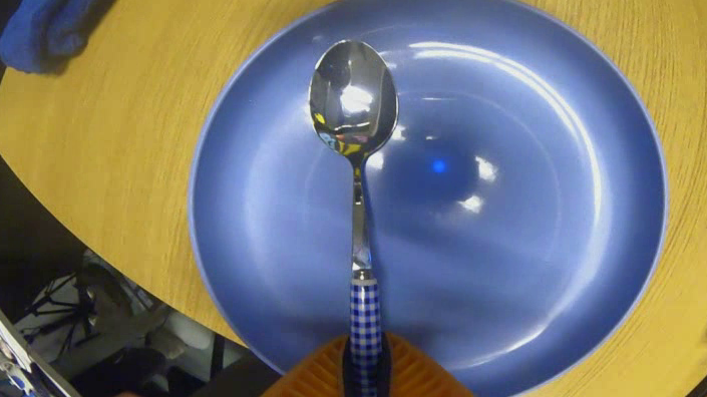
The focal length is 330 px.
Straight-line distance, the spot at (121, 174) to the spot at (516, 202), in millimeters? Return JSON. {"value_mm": 220}
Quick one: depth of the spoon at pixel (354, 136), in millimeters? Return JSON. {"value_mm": 128}
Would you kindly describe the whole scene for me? A metal spoon with a blue and white checkered handle is held by orange gripper fingers over a large, shiny blue plate. The plate sits on a light wood-grain table with a curved edge. A blue fabric-like item lies at the upper left, and a dark, cluttered area is visible beyond the table at the lower left.
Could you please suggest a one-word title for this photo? Tableware
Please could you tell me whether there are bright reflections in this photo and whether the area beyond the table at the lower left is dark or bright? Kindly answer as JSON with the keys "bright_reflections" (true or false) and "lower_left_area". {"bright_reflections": true, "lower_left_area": "dark"}
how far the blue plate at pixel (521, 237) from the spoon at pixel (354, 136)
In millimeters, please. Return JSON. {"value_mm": 86}
